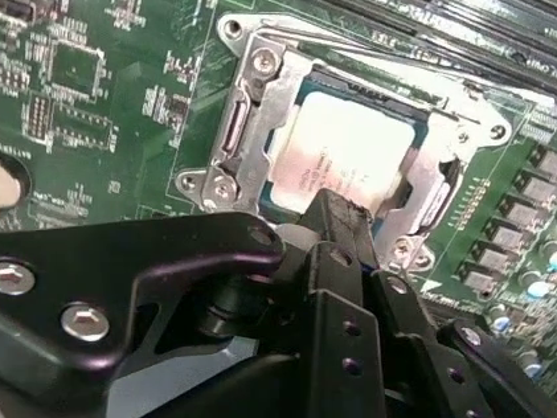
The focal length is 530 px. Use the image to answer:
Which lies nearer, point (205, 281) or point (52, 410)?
point (52, 410)

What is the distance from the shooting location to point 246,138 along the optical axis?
18.1 centimetres

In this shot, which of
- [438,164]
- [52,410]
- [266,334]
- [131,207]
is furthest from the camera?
[131,207]

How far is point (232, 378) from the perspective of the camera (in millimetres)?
77

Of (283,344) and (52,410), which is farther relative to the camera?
(283,344)

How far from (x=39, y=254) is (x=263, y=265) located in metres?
0.044

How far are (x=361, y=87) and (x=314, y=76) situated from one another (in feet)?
0.054

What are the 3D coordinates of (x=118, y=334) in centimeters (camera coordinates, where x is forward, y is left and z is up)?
(7.0, 2.2, -1.7)

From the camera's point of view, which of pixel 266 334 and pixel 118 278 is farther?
pixel 266 334

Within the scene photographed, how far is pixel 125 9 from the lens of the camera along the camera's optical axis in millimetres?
171

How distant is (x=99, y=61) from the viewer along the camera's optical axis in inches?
7.02

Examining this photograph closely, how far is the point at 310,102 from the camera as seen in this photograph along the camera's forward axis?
0.564 feet

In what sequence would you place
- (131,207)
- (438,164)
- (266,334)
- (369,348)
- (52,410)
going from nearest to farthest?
(52,410) → (369,348) → (266,334) → (438,164) → (131,207)

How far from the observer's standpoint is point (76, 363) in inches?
2.52

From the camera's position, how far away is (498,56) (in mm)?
169

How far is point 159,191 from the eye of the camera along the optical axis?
0.652 ft

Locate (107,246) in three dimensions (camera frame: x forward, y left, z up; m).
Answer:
(0.086, 0.028, -0.006)

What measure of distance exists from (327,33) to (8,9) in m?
0.095

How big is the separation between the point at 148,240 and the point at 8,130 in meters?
0.127

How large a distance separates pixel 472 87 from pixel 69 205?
0.152 metres

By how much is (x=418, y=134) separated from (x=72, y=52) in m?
0.117

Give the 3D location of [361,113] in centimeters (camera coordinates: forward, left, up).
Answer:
(17.2, -2.7, 3.1)

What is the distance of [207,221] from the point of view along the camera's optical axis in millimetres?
108
